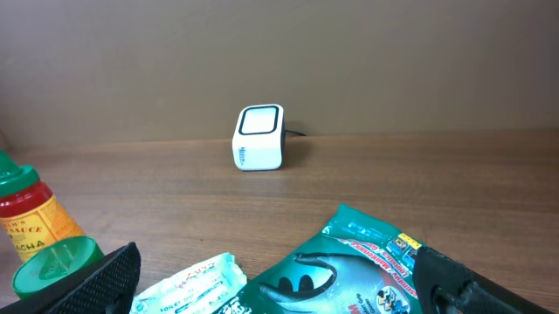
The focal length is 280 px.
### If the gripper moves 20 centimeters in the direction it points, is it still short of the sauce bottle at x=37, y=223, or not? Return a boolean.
False

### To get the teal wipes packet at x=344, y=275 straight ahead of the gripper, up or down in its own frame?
Down

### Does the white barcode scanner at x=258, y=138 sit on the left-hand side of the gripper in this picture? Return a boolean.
True

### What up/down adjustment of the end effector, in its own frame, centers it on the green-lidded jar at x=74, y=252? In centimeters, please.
11.8 centimeters down

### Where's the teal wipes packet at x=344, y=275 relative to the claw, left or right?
Right

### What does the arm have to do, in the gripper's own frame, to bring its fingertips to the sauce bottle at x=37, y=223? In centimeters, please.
23.8 centimeters to the left / 10.6 centimeters down / 15.2 centimeters forward

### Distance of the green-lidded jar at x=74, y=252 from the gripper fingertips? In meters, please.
Approximately 0.254 meters

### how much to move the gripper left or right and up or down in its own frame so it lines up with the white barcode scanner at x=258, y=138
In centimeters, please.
3.5 centimeters to the left / 10.9 centimeters down

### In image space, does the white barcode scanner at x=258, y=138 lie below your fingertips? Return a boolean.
False

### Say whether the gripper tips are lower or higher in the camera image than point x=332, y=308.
Higher

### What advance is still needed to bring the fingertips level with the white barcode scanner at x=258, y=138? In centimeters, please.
Approximately 39.8 centimeters

